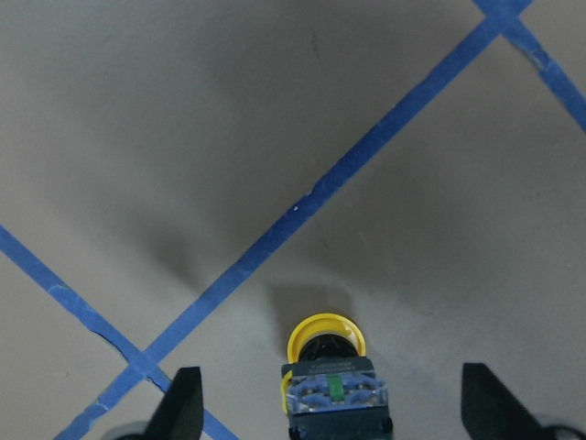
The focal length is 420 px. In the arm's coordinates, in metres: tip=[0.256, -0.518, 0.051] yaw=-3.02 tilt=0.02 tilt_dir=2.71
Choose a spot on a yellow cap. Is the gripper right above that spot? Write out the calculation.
Yellow cap: pixel (318, 324)
Going straight down, the gripper lands at: (328, 374)
Error right in the picture: about -0.001 m
Error up in the picture: about 0.000 m
Picture right, in the arm's axes = (cos(yaw), sin(yaw)) = (cos(-3.02), sin(-3.02)) = (-0.993, -0.121)
Picture up, in the arm's axes = (-sin(yaw), cos(yaw)) = (0.121, -0.993)
Move = error right * picture right + error up * picture up = -0.001 * (-0.993, -0.121) + 0.000 * (0.121, -0.993) = (0.001, 0.000) m
New position = tip + move = (0.256, -0.518) + (0.001, 0.000) = (0.257, -0.518) m
Distance to move = sqrt(0.001^2 + 0.000^2) = 0.001 m
Lined up (within 0.02 m)? 0.001 < 0.02, so yes
